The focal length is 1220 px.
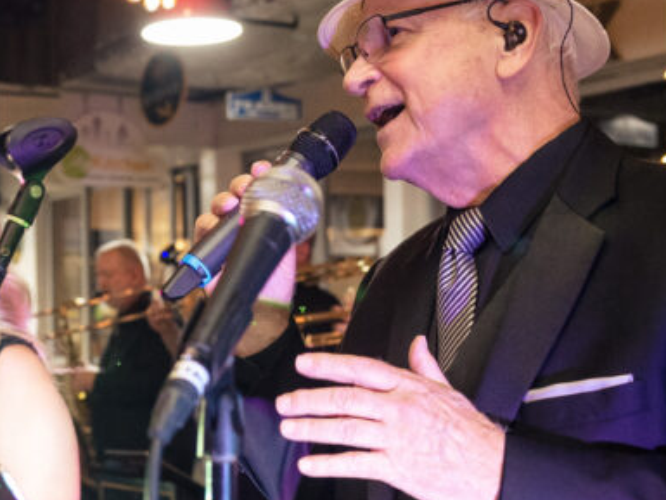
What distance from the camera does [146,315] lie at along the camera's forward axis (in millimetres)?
4235

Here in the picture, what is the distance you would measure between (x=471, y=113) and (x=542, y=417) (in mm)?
437

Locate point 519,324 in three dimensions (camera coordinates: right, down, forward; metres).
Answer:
(0.22, 0.09, 1.51)

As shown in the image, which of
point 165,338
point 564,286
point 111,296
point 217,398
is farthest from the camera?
point 111,296

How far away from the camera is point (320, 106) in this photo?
11829 mm

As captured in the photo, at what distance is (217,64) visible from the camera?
1104cm

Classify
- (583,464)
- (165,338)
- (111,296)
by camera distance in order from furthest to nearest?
1. (111,296)
2. (165,338)
3. (583,464)

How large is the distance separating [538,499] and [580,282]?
37 cm

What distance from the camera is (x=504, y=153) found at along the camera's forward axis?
5.61 feet

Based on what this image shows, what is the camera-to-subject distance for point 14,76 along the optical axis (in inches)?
430

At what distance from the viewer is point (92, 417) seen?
555 cm

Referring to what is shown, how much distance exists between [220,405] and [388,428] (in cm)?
19

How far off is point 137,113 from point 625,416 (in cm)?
1145

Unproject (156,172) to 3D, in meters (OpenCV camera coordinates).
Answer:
(-1.91, -0.84, 13.26)

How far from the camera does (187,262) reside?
3.88ft

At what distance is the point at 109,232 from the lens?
50.1ft

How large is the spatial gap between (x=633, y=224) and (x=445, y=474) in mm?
515

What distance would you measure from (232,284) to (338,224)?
11808 millimetres

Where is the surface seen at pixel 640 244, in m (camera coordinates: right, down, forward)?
(0.36, 0.00, 1.54)

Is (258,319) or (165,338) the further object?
(165,338)

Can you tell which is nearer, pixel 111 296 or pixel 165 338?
pixel 165 338

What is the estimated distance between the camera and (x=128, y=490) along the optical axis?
408cm

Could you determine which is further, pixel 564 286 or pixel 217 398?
pixel 564 286
